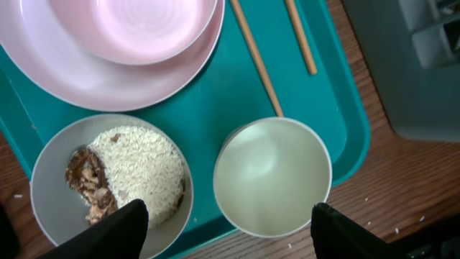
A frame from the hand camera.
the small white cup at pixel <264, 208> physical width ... 73 millimeters
